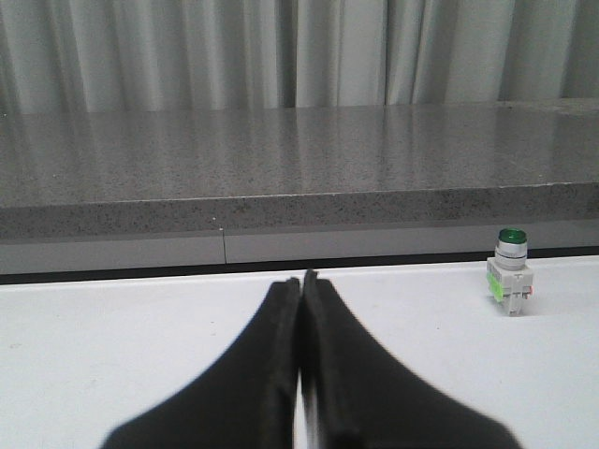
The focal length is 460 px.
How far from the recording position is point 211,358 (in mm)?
403

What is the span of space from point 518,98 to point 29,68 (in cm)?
117.1

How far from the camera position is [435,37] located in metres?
1.078

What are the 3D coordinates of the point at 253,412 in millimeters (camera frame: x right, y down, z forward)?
(-6, 29, 63)

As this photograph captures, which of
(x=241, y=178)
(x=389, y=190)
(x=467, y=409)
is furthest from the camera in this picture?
(x=241, y=178)

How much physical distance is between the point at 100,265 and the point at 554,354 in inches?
18.64

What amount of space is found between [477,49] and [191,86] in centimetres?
69.7

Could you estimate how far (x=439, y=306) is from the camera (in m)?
0.469

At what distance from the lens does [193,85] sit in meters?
1.107

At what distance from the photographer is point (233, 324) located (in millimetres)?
448

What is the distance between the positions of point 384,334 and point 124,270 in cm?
30.9

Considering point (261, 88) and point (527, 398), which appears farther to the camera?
point (261, 88)

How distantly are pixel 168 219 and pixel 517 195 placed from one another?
0.392 m

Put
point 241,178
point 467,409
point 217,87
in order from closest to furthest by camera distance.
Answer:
point 467,409, point 241,178, point 217,87

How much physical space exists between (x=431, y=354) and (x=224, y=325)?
19.4 cm

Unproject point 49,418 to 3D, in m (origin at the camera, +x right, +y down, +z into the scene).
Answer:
(-0.187, 0.160, 0.343)

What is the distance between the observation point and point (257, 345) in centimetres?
8.6

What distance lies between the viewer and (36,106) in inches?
42.21

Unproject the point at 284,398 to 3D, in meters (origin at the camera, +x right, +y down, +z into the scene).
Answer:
(-0.003, 0.031, 0.073)

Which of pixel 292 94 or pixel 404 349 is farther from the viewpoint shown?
pixel 292 94

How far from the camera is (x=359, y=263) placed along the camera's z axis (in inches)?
22.12

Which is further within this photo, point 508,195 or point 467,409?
point 508,195

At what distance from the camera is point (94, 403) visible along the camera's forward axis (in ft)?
1.172
